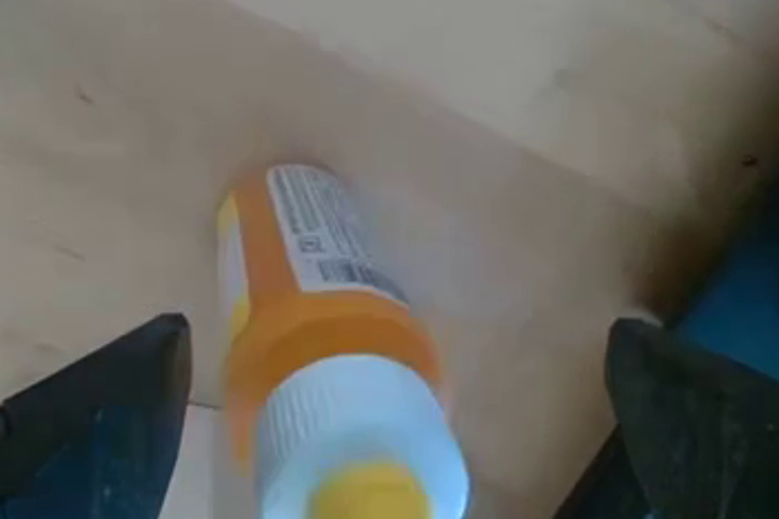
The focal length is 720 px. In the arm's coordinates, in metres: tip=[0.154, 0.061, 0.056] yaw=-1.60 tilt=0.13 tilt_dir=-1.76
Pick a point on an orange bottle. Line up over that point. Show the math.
Orange bottle: at (327, 364)
Spot straight below the gripper: (404, 339)
Gap right in the picture ≈ -0.013 m
Gap up in the picture ≈ 0.005 m (as if seen from straight overhead; perspective puts the point's pixel below the landing spot)
Picture right, in the arm's axes = (cos(yaw), sin(yaw)) = (cos(-1.60), sin(-1.60)) = (-0.029, -1.000)
Picture up, in the arm's axes = (-sin(yaw), cos(yaw)) = (1.000, -0.029)
Move = gap right × picture right + gap up × picture up = -0.013 × (-0.029, -1.000) + 0.005 × (1.000, -0.029) = (0.005, 0.013) m
Goal = tip + move = (0.154, 0.061) + (0.005, 0.013) = (0.159, 0.074) m
Distance to move = √(0.005² + 0.013²) = 0.014 m
Lined up before the move (within 0.02 m)? 0.014 < 0.02, so yes
